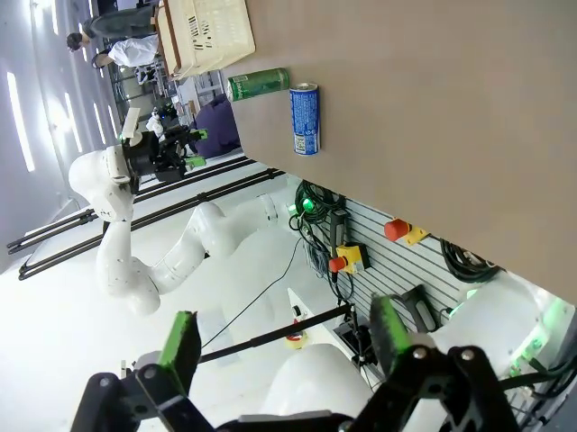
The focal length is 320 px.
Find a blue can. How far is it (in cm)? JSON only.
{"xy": [305, 108], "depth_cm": 56.4}
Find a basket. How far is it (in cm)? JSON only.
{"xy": [205, 33], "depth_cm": 68.6}
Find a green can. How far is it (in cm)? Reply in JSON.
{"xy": [247, 85], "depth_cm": 62.0}
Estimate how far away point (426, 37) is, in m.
0.308
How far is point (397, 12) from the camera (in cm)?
32.8
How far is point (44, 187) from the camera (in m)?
2.930
